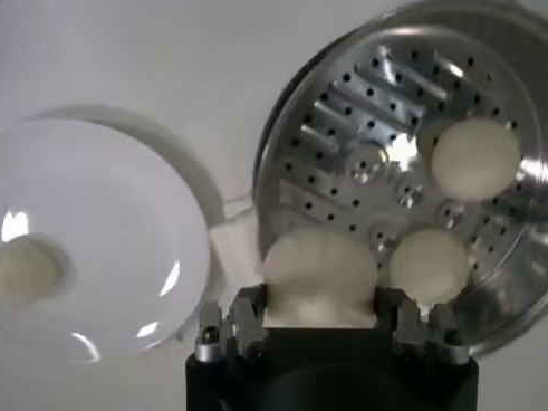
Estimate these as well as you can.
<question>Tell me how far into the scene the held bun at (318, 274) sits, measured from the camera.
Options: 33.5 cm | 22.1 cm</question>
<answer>22.1 cm</answer>
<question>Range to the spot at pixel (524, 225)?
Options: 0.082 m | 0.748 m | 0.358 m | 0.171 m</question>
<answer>0.358 m</answer>
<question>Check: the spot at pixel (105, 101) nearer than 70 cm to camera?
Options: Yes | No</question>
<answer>Yes</answer>
